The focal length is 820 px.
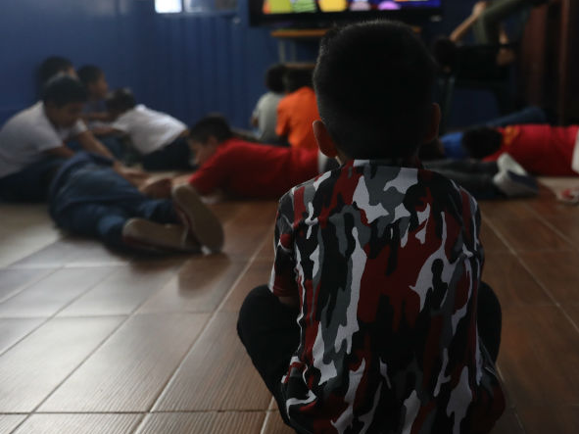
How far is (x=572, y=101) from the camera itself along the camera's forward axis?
15.9 ft

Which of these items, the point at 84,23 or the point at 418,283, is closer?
the point at 418,283

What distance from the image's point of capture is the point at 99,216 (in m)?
2.90

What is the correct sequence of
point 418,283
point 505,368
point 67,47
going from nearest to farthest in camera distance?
point 418,283 < point 505,368 < point 67,47

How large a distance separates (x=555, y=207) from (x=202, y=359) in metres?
2.02

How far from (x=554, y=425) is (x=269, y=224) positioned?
191 cm

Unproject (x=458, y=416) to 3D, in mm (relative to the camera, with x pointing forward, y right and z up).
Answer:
(1128, 236, -280)

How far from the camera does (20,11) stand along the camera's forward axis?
4.38 m

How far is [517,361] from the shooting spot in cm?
159

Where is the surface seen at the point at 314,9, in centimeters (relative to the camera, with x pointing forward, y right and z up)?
(601, 19, 151)

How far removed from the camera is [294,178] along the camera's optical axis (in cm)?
365

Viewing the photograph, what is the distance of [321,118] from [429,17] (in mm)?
5103

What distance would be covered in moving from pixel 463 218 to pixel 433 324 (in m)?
0.15

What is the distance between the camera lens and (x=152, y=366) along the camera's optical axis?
1661 millimetres

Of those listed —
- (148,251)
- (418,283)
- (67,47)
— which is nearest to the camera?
(418,283)

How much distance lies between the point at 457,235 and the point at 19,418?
0.84 meters

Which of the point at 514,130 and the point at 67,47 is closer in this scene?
the point at 514,130

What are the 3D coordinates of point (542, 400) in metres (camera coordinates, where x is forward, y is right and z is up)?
(1.41, 0.44, -0.32)

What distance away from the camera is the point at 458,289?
109cm

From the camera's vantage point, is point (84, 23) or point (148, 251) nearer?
point (148, 251)

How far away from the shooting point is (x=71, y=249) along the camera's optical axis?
110 inches

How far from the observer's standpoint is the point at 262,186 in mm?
3678

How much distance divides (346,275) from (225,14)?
5.49 m
